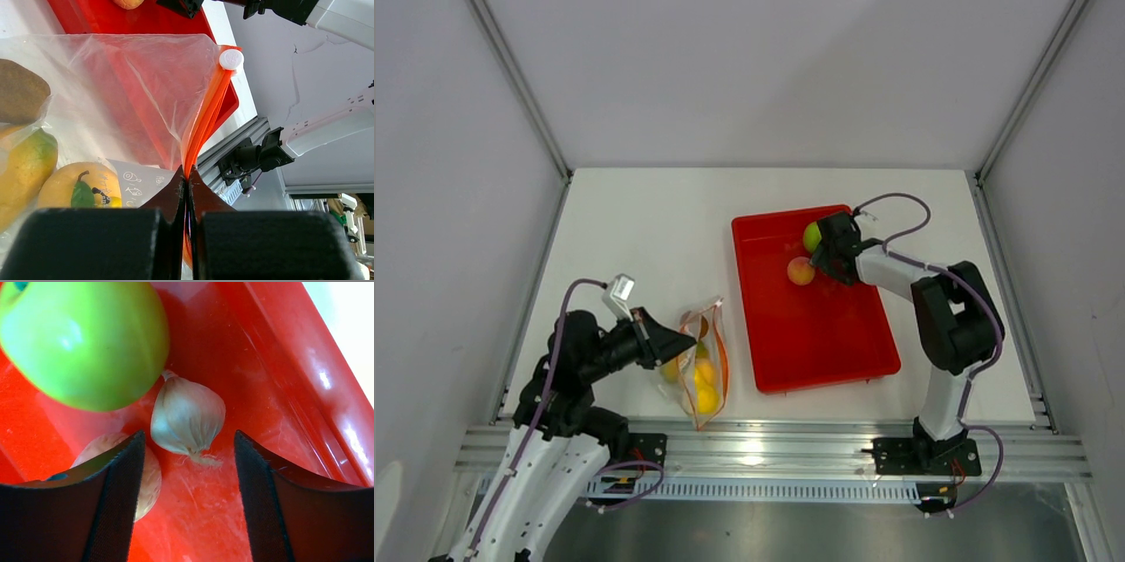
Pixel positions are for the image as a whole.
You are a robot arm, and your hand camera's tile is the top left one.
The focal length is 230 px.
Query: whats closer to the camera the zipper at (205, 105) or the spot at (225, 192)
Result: the zipper at (205, 105)
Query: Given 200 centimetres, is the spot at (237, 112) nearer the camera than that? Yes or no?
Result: yes
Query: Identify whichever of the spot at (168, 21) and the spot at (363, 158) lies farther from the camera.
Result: the spot at (363, 158)
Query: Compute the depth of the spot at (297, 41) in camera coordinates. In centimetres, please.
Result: roughly 72.2 centimetres
